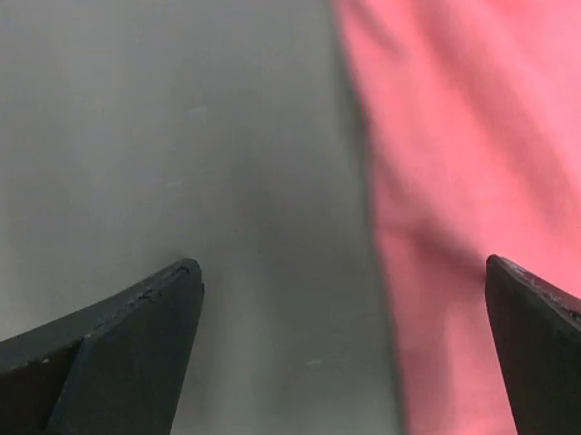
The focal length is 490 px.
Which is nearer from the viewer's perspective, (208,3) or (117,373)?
(117,373)

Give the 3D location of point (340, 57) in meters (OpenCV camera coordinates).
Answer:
(0.017, -0.054, 0.162)

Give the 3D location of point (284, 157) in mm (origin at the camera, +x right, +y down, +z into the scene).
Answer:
(-1, -19, 158)

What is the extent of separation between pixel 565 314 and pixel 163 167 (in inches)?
4.55

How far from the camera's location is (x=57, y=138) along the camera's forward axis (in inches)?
5.80

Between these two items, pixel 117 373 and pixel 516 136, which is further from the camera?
pixel 516 136

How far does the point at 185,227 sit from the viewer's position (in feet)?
0.50

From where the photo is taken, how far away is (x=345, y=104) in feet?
0.53

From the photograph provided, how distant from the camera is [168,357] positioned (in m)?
0.13

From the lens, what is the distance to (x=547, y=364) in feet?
0.32

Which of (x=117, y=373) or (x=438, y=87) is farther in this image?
(x=438, y=87)

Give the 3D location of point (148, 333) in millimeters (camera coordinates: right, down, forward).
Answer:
(-32, 26, 115)

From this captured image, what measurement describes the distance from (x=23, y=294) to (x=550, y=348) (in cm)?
13.7

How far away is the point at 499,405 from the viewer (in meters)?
0.15

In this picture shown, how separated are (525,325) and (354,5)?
0.11 metres

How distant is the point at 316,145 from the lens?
0.16m

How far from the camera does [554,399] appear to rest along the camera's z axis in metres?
0.10

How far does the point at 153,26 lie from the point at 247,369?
0.11 metres

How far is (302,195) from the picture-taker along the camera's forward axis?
0.16 metres

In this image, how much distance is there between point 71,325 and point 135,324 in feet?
0.04

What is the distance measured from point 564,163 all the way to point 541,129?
0.01m
